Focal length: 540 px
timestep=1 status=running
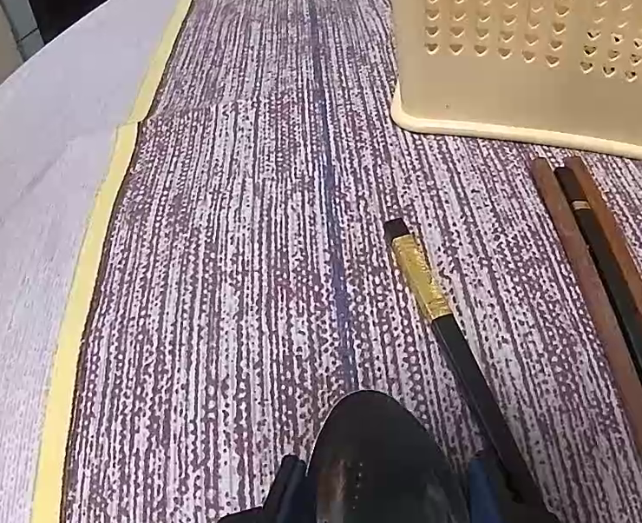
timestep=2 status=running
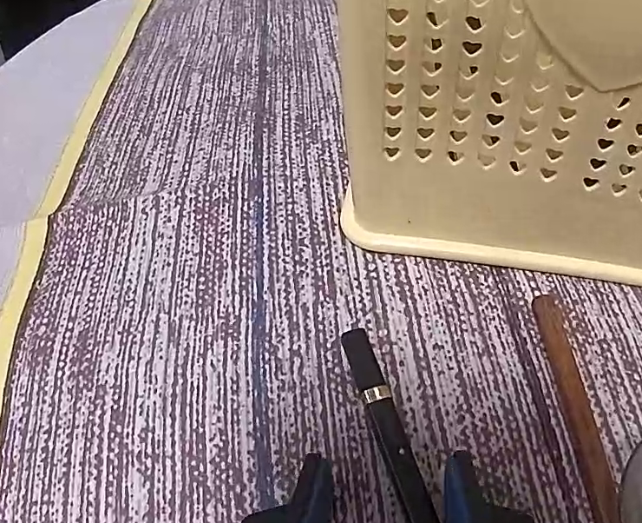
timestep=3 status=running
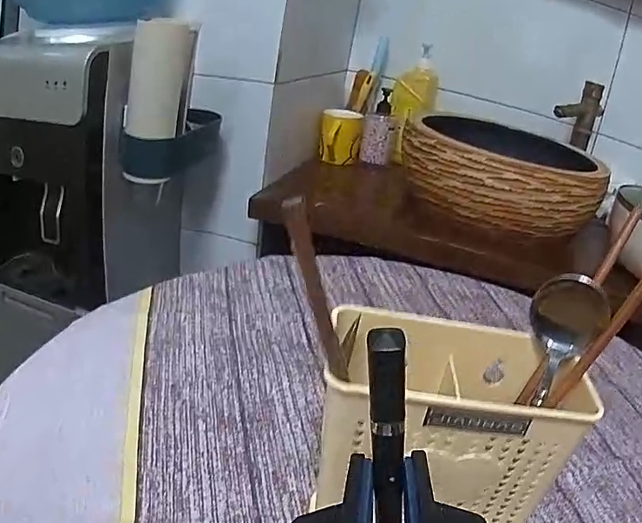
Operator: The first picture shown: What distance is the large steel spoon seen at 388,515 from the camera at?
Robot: about 100 millimetres
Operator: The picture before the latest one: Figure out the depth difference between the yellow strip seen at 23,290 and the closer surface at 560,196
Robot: about 32 millimetres
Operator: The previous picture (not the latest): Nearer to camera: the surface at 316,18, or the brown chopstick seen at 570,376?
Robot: the brown chopstick seen at 570,376
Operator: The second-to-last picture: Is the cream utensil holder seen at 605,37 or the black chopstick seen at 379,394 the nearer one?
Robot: the cream utensil holder
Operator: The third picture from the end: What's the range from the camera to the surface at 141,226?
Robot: about 191 millimetres
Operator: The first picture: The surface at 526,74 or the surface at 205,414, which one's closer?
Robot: the surface at 205,414
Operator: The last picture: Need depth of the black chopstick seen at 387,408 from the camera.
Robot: about 106 millimetres
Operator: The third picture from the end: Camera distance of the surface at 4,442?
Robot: about 140 millimetres
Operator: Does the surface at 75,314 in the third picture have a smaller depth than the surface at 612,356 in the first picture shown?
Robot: no
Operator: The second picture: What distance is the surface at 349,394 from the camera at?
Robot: about 139 millimetres
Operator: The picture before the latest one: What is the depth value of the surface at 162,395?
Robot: about 142 millimetres
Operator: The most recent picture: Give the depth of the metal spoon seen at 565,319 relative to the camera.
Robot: about 264 millimetres
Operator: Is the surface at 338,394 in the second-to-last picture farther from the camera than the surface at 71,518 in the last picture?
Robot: no
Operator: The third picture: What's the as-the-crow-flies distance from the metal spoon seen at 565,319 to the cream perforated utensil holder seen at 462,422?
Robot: about 85 millimetres
